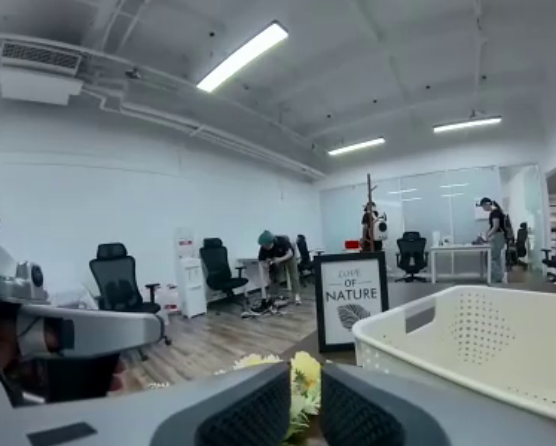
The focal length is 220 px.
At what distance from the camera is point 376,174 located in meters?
5.06

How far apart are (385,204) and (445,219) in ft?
4.48

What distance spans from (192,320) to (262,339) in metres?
1.31

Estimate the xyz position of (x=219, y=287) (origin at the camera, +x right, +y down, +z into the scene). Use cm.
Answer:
(-94.2, 99.9, 342.2)

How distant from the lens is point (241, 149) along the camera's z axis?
4.17m

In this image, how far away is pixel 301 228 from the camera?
18.053 feet

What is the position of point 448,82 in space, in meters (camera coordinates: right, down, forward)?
(2.858, -2.605, 3.031)

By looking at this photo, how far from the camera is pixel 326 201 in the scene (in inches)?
230.90

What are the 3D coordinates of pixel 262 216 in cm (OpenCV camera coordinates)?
(-32.6, -14.1, 468.9)

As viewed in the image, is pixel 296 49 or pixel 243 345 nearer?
pixel 243 345

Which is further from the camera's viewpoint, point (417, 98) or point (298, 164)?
point (298, 164)

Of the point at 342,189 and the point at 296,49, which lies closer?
the point at 296,49

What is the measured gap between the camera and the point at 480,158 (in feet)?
11.56

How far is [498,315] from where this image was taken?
0.21m

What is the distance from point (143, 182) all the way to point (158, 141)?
2.321ft

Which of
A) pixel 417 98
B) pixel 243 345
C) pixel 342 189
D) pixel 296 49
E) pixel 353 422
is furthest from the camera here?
pixel 342 189

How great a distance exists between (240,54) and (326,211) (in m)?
4.37

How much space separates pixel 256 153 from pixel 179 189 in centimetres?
166.5

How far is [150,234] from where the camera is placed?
3.08 m

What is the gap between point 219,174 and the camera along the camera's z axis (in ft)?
13.46

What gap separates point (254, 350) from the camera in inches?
76.65

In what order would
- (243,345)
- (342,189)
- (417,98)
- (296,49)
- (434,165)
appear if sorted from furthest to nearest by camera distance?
(342,189), (434,165), (417,98), (296,49), (243,345)

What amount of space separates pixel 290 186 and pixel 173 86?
329.3 centimetres
